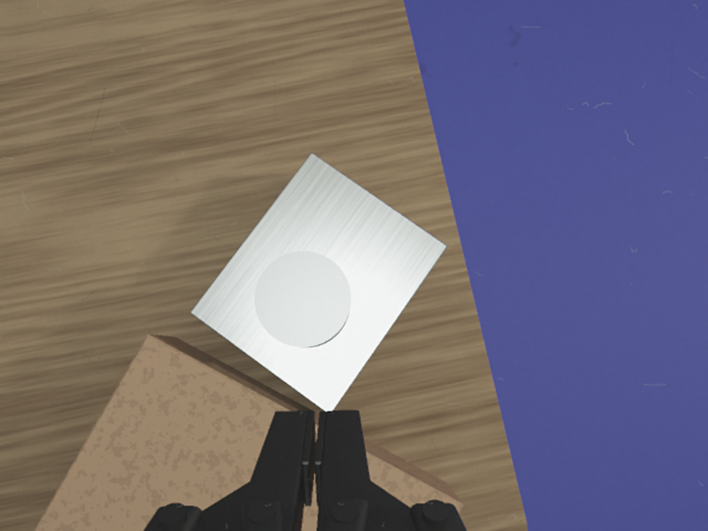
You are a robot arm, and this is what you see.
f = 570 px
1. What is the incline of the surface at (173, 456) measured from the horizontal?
0°.
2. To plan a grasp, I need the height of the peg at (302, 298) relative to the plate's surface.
2.4 centimeters.
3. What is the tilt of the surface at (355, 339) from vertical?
90°.
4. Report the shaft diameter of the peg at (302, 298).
3.2 centimeters.
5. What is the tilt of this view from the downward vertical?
9°.
